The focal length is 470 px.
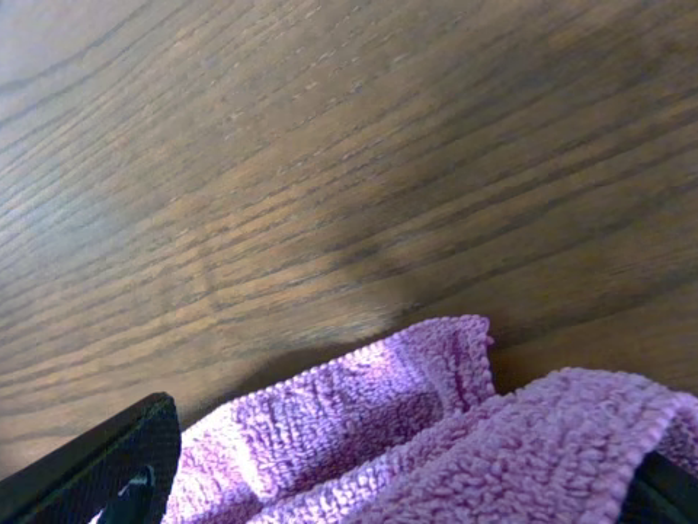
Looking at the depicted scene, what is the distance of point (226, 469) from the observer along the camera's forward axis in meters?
0.151

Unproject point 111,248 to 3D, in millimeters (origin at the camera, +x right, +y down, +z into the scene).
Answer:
(-96, -6, 191)

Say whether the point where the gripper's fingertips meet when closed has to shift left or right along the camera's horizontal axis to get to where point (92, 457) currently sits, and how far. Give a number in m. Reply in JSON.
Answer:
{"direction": "left", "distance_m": 0.040}

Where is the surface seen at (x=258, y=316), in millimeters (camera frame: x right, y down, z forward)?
(-30, 18, 157)

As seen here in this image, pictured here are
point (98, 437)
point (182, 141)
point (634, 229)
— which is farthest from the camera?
point (182, 141)

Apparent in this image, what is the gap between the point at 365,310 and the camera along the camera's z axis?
0.139m

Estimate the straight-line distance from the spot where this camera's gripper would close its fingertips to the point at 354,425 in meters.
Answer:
0.039

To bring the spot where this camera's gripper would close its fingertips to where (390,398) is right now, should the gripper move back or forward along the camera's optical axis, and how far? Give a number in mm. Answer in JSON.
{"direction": "forward", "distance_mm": 33}

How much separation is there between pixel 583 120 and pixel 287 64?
0.304 feet

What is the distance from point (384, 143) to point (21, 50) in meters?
0.199

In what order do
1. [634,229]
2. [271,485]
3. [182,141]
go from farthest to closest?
[182,141]
[271,485]
[634,229]

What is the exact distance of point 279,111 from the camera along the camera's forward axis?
155 mm

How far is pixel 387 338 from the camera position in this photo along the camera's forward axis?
0.132 m

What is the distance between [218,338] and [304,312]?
0.119 ft

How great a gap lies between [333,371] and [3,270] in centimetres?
18.6

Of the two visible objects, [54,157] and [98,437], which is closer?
[98,437]

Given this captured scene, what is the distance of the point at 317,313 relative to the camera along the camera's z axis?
146 millimetres

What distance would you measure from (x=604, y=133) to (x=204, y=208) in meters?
0.127

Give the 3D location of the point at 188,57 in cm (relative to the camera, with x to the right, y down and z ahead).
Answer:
(-6.0, -7.6, 17.5)

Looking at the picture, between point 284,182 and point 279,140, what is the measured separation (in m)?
0.014

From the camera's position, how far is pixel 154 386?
0.583 ft

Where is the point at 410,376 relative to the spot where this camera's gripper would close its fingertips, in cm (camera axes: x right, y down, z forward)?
(1.5, -0.4, 3.0)

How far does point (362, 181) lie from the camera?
0.462ft

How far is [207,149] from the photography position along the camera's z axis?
16.9cm

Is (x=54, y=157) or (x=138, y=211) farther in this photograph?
(x=54, y=157)

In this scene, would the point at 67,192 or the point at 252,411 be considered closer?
the point at 252,411

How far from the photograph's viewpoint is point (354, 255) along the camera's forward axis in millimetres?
141
